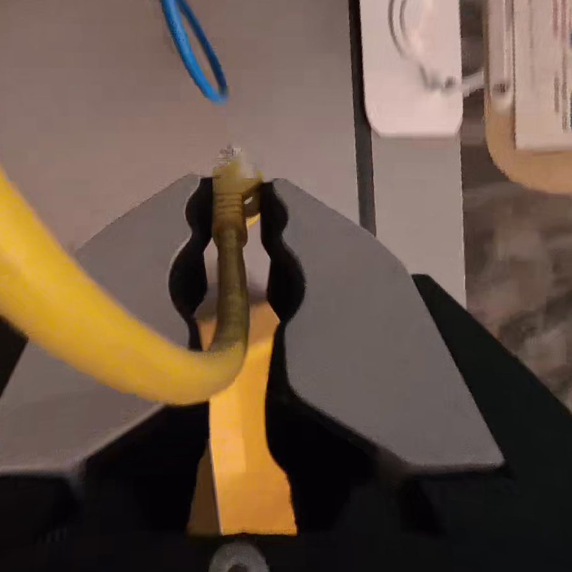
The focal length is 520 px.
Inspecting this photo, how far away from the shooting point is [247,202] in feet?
0.44

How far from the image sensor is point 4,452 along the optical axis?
6.6cm

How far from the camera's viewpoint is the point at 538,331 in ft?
7.92

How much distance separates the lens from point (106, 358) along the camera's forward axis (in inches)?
2.09

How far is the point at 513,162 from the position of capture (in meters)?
0.40

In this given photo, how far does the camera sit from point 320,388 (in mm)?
77
